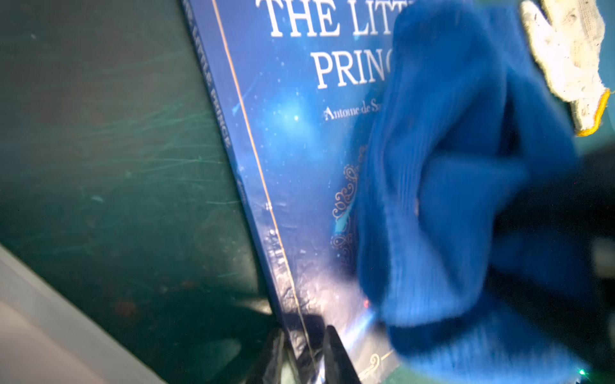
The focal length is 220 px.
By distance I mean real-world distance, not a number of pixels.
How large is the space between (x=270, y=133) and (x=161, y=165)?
0.039 m

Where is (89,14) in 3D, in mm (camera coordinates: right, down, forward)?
(-65, -53, 65)

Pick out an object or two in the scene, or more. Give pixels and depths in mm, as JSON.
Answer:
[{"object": "blue book", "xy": [292, 149], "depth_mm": 89}]

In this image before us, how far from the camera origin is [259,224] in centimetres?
8.4

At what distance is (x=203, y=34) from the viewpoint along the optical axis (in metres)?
0.073

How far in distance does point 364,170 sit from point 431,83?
0.044 m

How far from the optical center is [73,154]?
6.5 cm

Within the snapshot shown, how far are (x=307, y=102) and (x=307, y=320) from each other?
0.088 meters

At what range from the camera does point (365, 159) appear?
0.330ft

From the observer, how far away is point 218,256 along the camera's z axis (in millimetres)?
82

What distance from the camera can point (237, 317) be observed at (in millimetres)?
86

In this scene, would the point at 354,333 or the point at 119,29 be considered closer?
the point at 119,29

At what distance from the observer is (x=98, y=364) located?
0.067m

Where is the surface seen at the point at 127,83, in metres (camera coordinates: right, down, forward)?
(-0.057, -0.035, 0.069)

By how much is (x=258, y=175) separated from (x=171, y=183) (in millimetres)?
30

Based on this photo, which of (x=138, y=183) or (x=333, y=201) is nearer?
(x=138, y=183)

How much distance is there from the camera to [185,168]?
0.077m
